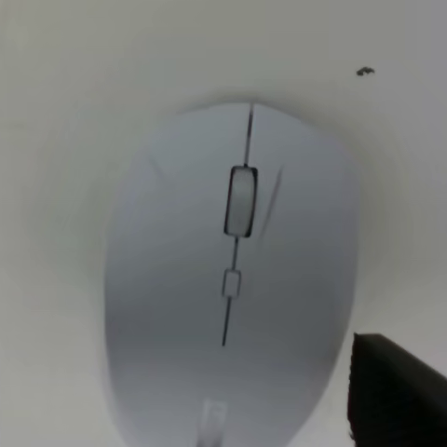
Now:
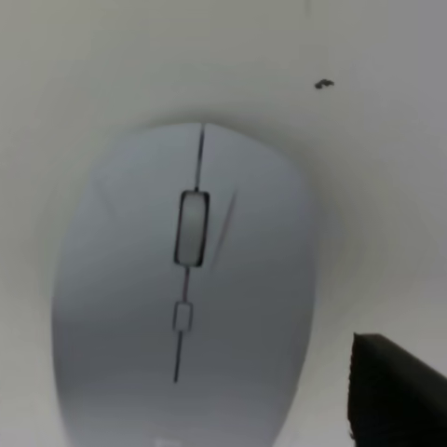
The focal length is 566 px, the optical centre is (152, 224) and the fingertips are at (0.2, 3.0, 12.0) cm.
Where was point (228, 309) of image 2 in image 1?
[274, 278]
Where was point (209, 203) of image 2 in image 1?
[258, 178]
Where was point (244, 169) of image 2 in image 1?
[290, 148]
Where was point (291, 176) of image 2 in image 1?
[333, 157]
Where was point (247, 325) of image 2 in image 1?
[290, 293]
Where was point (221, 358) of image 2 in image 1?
[264, 324]
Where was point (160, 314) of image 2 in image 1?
[209, 280]
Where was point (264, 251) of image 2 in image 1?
[308, 225]
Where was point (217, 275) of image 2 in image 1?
[265, 245]
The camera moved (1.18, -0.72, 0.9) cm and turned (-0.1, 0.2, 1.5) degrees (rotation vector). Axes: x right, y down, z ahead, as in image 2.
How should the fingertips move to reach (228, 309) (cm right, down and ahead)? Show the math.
Match in image 1: (274, 278)
Lens distortion: small
Corrected for the turn = (274, 278) rotated by (0.1, -0.2, -1.5) degrees = (273, 274)
Disparity in x = 273 − 228 = 45 px
Pixels from centre = 273 − 152 = 121 px
Depth = (focal length × move right − pixels from centre × move ahead) ÷ disparity = (566 × 1.18 − 121 × 0.9) ÷ 45 = (667.88 − 108.9) ÷ 45 = 558.98 ÷ 45 = 12.4 cm
Right of the camera = (x − centre x) × depth ÷ focal length = (228 − 152) × 12.4 ÷ 566 = 1.7 cm
Down from the camera = (y − centre y) × depth ÷ focal length = (309 − 224) × 12.4 ÷ 566 = 1.9 cm
Offset = (right, down, depth) − fingertips = (1.7, 1.9, 12.4) − (0.2, 3.0, 12.0) = (1.5, -1.1, 0.4) cm
If I closed now, would that point be between the fingertips? maybe
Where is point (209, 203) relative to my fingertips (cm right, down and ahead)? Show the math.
Match in image 1: (258, 178)
Lens distortion: small
Corrected for the turn = (258, 178) rotated by (0.1, -0.2, -1.5) degrees = (255, 174)
Disparity in x = 255 − 209 = 46 px
Pixels from centre = 255 − 152 = 103 px
Depth = (focal length × move right − pixels from centre × move ahead) ÷ disparity = (566 × 1.18 − 103 × 0.9) ÷ 46 = (667.88 − 92.7) ÷ 46 = 575.18 ÷ 46 = 12.5 cm
Right of the camera = (x − centre x) × depth ÷ focal length = (209 − 152) × 12.5 ÷ 566 = 1.3 cm
Down from the camera = (y − centre y) × depth ÷ focal length = (203 − 224) × 12.5 ÷ 566 = -0.5 cm
Offset = (right, down, depth) − fingertips = (1.3, -0.5, 12.5) − (0.2, 3.0, 12.0) = (1.1, -3.5, 0.5) cm
If I closed now, would that point be between the fingertips? no
